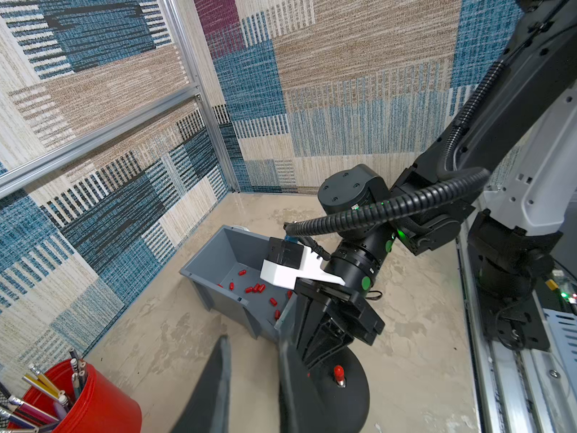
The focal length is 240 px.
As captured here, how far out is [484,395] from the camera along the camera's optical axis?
1.241ft

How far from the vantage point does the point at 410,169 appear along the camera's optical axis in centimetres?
35.2

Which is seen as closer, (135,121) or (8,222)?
(8,222)

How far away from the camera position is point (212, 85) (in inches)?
30.51

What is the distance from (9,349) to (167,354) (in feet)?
0.981

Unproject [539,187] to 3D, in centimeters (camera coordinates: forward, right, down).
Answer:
(34.7, 30.7, -3.5)

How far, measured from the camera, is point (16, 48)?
378 mm

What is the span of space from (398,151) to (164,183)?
0.682 metres

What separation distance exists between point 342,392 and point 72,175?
0.644m

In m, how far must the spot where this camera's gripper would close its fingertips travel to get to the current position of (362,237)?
0.240

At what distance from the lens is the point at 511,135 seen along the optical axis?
27.9 centimetres

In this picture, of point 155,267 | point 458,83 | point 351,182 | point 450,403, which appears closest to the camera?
point 351,182

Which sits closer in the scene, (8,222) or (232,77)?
(8,222)

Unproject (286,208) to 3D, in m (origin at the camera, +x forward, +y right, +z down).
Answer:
(0.801, -0.013, -0.026)

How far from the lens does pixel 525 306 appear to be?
0.441m

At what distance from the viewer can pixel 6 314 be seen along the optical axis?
0.400m

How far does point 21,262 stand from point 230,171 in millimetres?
671

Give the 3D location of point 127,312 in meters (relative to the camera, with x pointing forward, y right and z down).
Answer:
(0.586, -0.422, 0.234)

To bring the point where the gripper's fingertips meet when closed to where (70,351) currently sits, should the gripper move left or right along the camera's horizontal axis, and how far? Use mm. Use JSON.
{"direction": "left", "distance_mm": 303}

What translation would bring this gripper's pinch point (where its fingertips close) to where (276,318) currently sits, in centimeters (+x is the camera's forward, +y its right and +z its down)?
(40.7, -1.5, 14.7)

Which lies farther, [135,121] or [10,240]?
[135,121]

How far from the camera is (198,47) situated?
713mm

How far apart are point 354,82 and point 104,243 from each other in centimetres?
73.9

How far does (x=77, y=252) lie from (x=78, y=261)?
0.021 m

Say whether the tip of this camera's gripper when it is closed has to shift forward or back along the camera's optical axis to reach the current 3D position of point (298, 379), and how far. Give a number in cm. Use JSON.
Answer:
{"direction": "back", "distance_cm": 2.3}

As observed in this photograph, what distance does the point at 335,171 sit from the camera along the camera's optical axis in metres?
0.805

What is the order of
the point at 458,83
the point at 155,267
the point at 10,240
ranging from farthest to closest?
the point at 155,267 > the point at 458,83 > the point at 10,240
